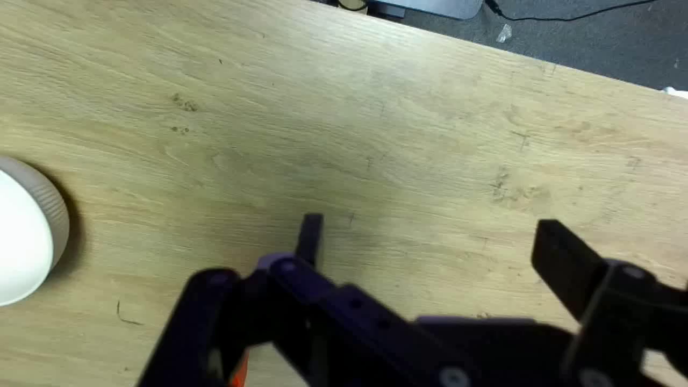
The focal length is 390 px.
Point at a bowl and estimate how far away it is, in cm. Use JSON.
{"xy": [27, 237], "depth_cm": 41.0}
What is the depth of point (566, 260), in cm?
13.6
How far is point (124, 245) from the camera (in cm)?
43.4
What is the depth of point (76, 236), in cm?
42.9
